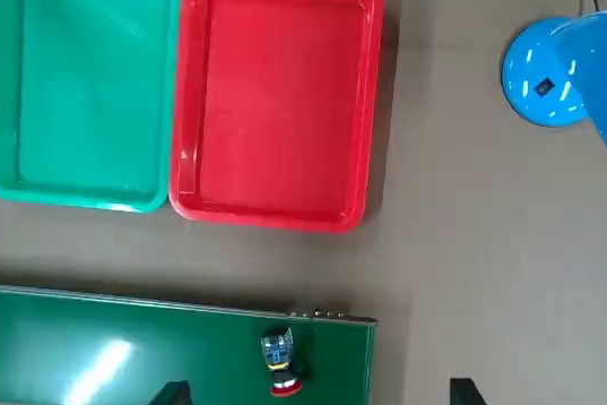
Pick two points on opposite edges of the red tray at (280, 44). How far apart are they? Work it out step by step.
Actual size ≈ 26.1 cm
Edge pixels: (176, 88), (373, 105)
Size in pixels = sqrt((373 - 176)^2 + (105 - 88)^2) = 198 px
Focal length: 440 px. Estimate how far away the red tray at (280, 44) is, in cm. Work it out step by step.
Depth = focal length * actual size / size in pixels = 440 * 26.1 / 198 = 58.0 cm
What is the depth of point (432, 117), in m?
0.590
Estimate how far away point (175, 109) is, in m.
0.576
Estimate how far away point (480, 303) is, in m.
0.605
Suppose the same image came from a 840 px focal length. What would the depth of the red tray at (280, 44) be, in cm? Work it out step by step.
Depth = focal length * actual size / size in pixels = 840 * 26.1 / 198 = 110.7 cm
